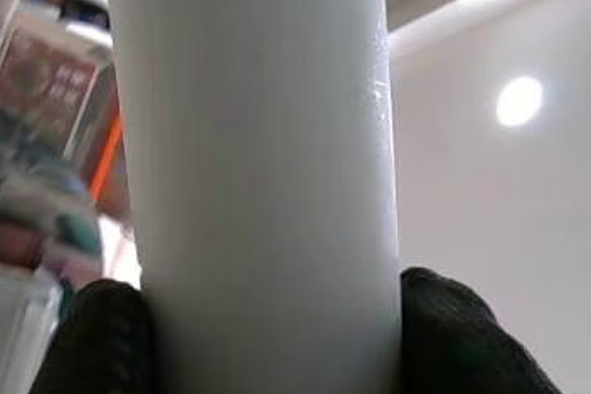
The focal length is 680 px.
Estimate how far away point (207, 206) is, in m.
0.08
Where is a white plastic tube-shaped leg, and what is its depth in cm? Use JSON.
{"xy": [250, 32], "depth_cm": 7.3}
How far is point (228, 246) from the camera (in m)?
0.08
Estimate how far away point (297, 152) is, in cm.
7.5
